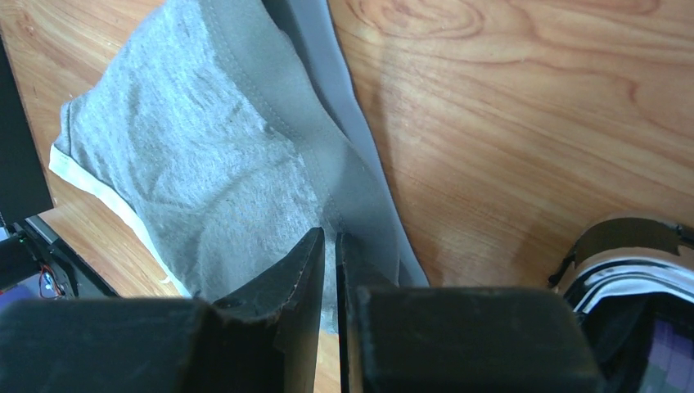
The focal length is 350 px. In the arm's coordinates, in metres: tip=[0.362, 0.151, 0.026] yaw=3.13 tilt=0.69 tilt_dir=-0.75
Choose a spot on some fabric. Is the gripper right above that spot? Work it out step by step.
Fabric: at (203, 142)
Spot straight below the gripper: (340, 228)
Gap right in the image ≈ -0.081 m
Gap up in the image ≈ 0.028 m
Image right, in the arm's axes = (cos(yaw), sin(yaw)) = (cos(3.13), sin(3.13)) = (-1.000, 0.012)
Image up, in the arm's axes = (-sin(yaw), cos(yaw)) = (-0.012, -1.000)
Move = gap right * image right + gap up * image up = -0.081 * (-1.000, 0.012) + 0.028 * (-0.012, -1.000) = (0.081, -0.029) m
Goal = tip + move = (0.362, 0.151) + (0.081, -0.029) = (0.443, 0.122) m
Distance to move = sqrt(0.081^2 + (-0.029)^2) = 0.086 m
Lined up (within 0.02 m)? 0.086 >= 0.02, so no
